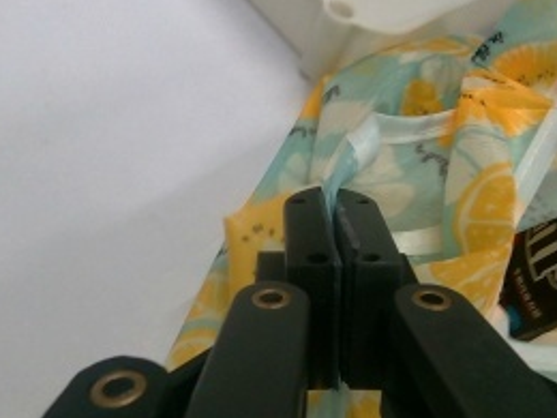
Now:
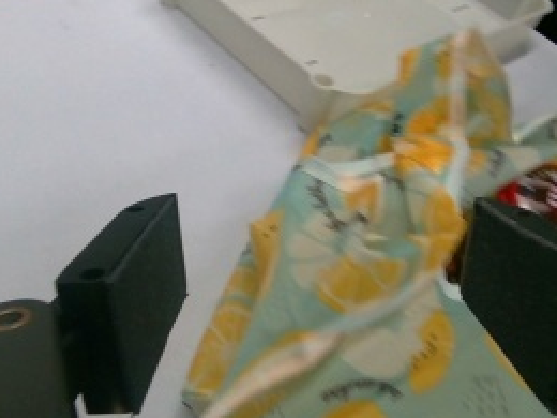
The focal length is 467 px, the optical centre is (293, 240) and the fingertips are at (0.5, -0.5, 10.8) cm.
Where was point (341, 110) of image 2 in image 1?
[358, 53]
